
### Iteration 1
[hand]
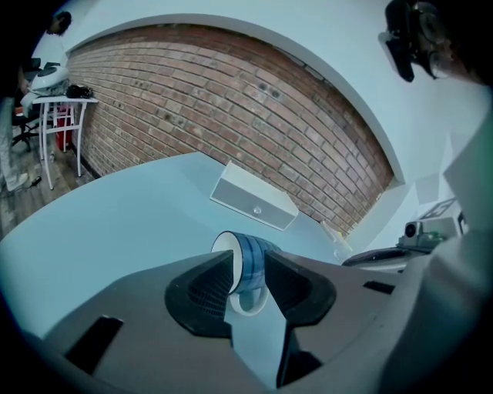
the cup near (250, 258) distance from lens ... 11.5 centimeters
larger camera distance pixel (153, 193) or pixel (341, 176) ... pixel (341, 176)
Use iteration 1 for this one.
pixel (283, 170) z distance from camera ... 58.3 centimeters

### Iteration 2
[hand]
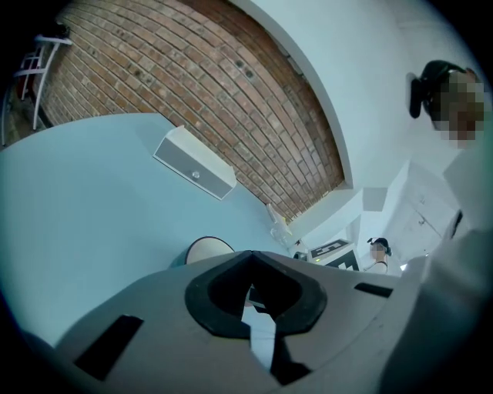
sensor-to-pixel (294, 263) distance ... 7.7 centimeters
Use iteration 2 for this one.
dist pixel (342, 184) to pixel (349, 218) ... 35.1 centimeters
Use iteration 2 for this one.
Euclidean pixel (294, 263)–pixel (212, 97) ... 65.7 centimeters
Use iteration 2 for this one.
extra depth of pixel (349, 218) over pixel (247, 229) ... 49.4 centimeters
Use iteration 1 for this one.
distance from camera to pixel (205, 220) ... 22.2 centimeters
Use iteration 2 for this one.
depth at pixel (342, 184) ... 86.3 centimeters
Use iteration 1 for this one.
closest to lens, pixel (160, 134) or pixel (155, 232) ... pixel (155, 232)
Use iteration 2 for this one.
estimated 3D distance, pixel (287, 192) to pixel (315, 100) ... 62.1 centimeters
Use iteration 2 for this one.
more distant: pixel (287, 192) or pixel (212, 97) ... pixel (287, 192)
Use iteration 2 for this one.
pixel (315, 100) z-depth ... 49.3 centimeters
